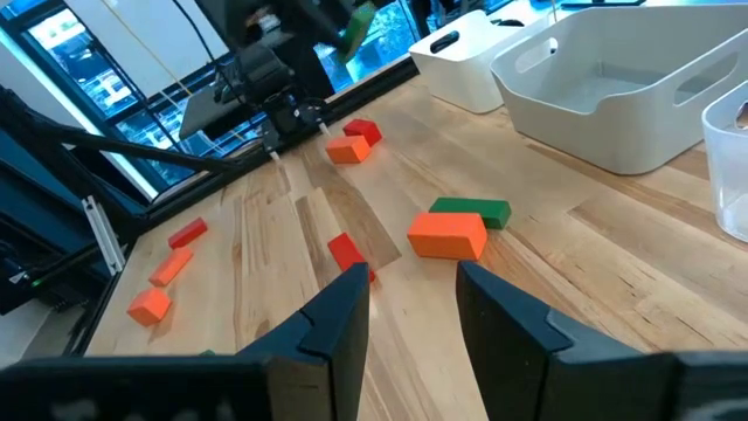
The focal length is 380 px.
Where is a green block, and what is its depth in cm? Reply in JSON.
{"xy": [494, 211], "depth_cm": 33.7}
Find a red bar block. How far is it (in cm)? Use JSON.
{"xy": [362, 128], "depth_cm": 59.0}
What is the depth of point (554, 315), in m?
0.072
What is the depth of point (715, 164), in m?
0.222
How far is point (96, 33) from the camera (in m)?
2.955
